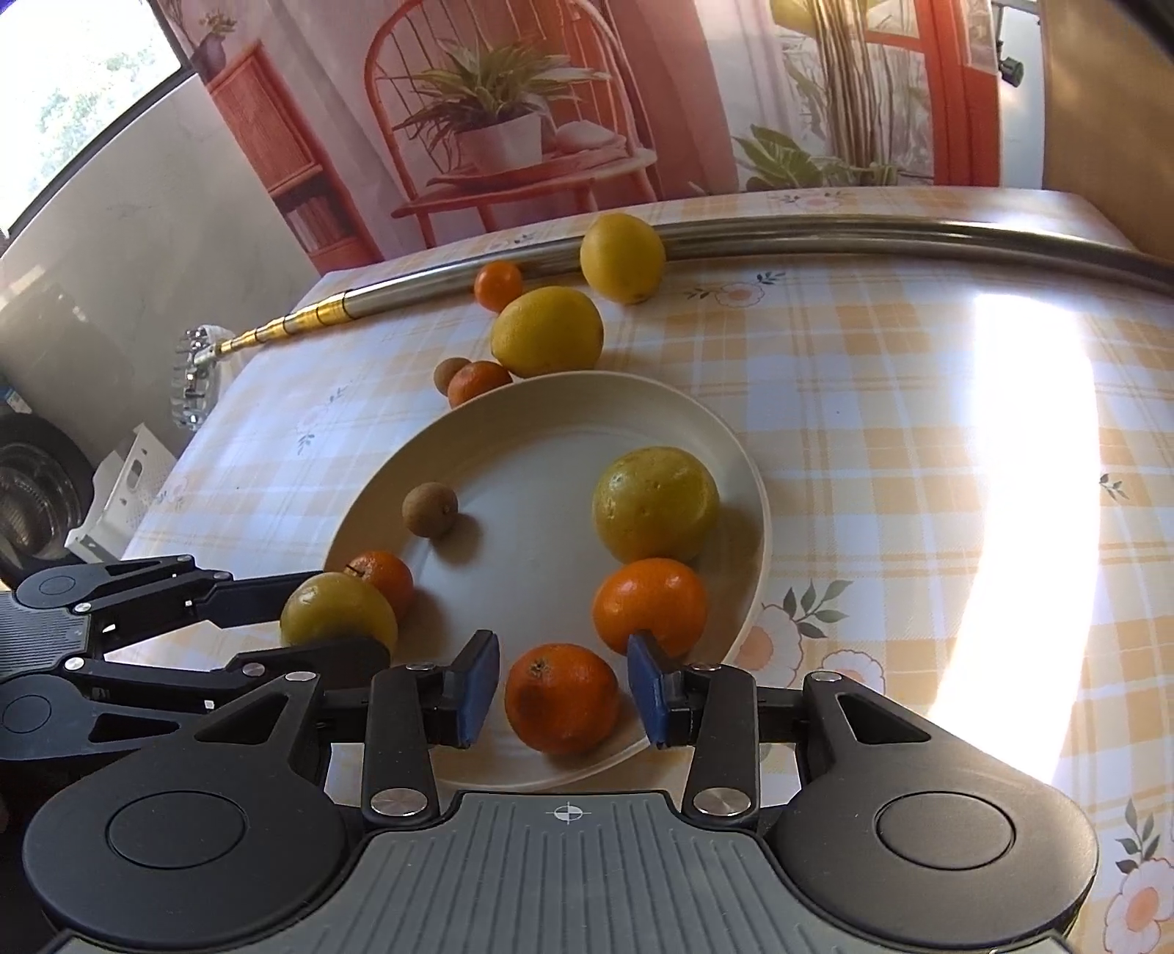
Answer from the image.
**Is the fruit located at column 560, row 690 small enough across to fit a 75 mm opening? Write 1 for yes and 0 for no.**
1

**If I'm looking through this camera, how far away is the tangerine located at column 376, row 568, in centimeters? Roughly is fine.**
About 23 cm

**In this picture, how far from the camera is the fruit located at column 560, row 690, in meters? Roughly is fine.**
About 0.13 m

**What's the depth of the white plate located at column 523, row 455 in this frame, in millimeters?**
About 274 mm

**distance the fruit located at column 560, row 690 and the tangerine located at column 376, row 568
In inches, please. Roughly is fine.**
About 5 in

